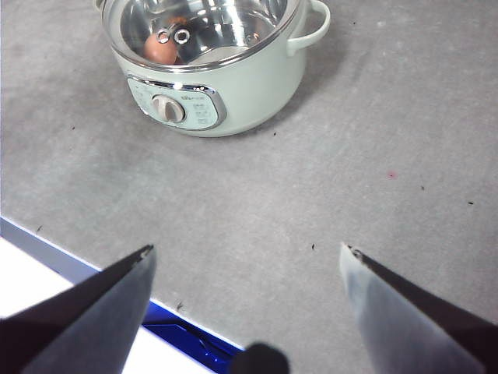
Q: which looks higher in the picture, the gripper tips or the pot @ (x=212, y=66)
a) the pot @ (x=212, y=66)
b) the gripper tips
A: a
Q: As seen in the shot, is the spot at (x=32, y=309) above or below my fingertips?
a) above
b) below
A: b
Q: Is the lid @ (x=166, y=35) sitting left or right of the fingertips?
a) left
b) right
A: a
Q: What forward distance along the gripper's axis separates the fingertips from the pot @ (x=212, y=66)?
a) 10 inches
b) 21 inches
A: a
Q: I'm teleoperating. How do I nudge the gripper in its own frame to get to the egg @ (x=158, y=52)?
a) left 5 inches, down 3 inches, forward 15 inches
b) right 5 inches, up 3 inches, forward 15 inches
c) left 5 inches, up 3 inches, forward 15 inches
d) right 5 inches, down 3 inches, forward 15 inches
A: c
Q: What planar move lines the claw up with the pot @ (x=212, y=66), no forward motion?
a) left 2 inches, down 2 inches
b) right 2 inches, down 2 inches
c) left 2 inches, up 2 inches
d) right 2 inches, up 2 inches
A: c
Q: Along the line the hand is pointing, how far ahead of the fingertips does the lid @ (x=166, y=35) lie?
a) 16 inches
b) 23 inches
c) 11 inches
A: a
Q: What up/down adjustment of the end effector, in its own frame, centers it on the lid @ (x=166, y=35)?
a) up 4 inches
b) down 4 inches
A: a
